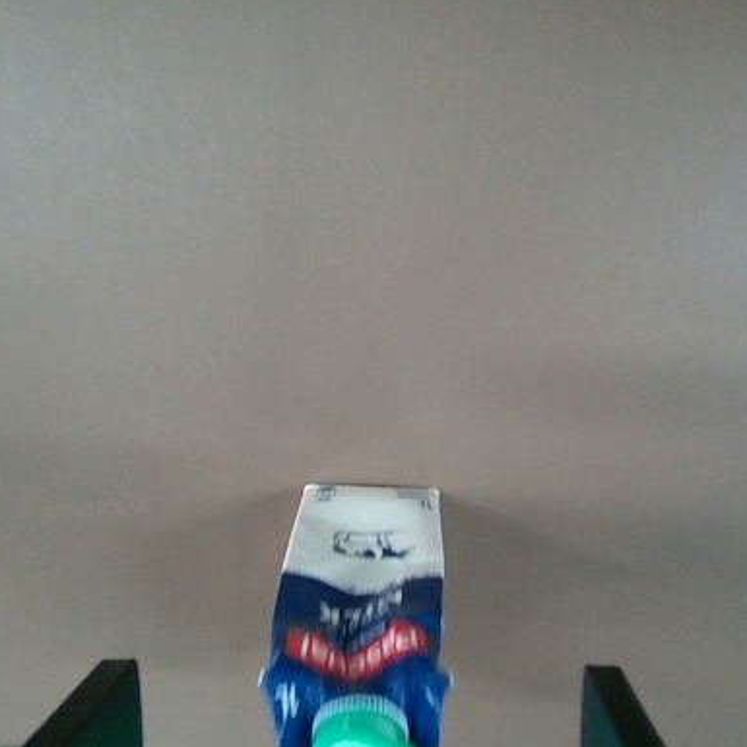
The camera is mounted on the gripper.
[request] Locate the carton with one point.
[reply] <356, 718>
